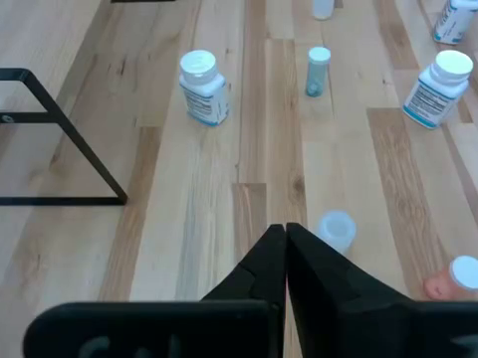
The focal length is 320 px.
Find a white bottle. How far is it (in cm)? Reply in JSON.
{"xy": [440, 88], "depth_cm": 35.5}
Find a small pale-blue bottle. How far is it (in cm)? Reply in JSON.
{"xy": [318, 53], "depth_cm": 38.8}
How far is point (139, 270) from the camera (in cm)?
31.9
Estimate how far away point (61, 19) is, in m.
0.289
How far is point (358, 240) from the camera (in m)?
0.332
